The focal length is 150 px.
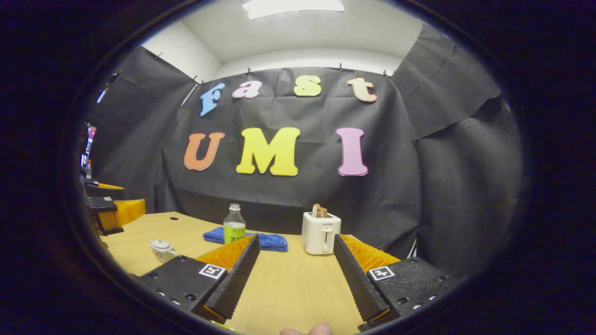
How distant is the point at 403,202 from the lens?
64.6 cm

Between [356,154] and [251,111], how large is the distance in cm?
77.5

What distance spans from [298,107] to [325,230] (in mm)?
853

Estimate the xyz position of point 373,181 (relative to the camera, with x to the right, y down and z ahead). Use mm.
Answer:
(400, 61, 740)

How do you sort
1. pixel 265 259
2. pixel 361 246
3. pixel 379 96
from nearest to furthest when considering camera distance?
pixel 361 246
pixel 265 259
pixel 379 96

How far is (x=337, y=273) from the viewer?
346 mm

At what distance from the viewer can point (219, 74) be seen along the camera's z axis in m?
1.280

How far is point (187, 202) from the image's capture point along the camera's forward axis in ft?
2.655

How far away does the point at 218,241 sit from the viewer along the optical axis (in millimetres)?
490

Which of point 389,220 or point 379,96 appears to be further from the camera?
point 379,96

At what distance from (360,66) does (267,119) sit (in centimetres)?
117.9

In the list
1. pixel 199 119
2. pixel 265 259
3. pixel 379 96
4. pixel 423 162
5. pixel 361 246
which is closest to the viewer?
pixel 361 246

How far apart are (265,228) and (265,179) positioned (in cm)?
31.6

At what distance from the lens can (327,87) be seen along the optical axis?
962 millimetres

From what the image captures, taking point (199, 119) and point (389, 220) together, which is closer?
point (389, 220)

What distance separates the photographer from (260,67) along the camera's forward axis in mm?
1203

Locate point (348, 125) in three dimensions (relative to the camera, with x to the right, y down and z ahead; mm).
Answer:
(294, -312, 834)

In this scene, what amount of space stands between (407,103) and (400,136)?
1.092ft

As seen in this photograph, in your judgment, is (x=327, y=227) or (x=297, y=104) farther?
(x=297, y=104)

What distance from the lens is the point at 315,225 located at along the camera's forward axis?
1.638 ft

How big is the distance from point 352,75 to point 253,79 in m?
0.893

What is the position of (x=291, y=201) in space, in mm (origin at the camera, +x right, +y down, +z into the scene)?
(-42, 177, 766)

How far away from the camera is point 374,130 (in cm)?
78.2
